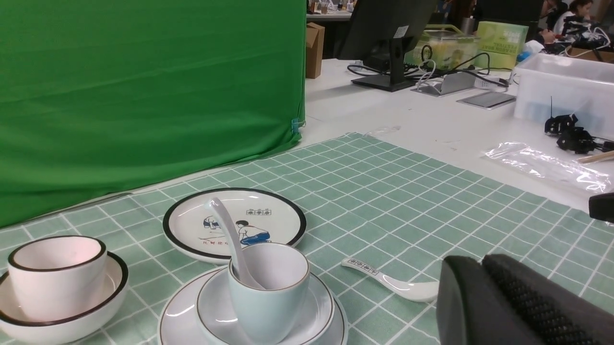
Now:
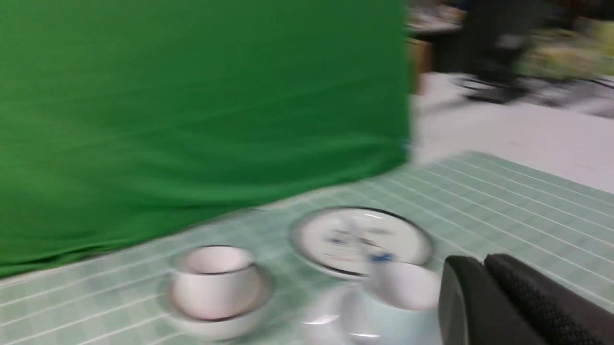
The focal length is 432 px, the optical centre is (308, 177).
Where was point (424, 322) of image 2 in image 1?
[287, 302]
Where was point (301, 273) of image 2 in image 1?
[170, 259]
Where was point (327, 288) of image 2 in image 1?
[195, 273]
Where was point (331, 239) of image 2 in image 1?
[203, 222]
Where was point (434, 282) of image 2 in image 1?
[299, 262]
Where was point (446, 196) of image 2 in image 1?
[326, 175]
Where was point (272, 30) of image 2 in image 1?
out of view
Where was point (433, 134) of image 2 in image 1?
[319, 115]
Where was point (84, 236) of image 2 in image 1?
out of view
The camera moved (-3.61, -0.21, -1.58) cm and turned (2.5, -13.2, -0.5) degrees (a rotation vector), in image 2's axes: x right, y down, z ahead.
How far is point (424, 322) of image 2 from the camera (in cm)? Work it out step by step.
Match in image 1: (287, 302)
Lens distortion: small
Corrected for the turn = (287, 302) rotated by (-2.5, 13.2, 0.5) degrees = (387, 325)
Parallax in x = 387 - 424 = -37 px
Pixels from centre = 387 - 308 = 79 px
Depth = (focal length × move right - pixels from centre × move ahead) / parallax = (432 × (-3.61) - 79 × (-1.58)) / (-37) = (-1559.52 - (-124.82)) / (-37) = -1434.7 / (-37) = 38.8 cm
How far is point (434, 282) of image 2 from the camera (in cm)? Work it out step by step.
Match in image 1: (299, 262)
Lens distortion: small
Corrected for the turn = (299, 262) rotated by (-2.5, 13.2, 0.5) degrees = (399, 284)
Parallax in x = 399 - 434 = -35 px
Pixels from centre = 399 - 308 = 91 px
Depth = (focal length × move right - pixels from centre × move ahead) / parallax = (432 × (-3.61) - 91 × (-1.58)) / (-35) = (-1559.52 - (-143.78)) / (-35) = -1415.74 / (-35) = 40.4 cm
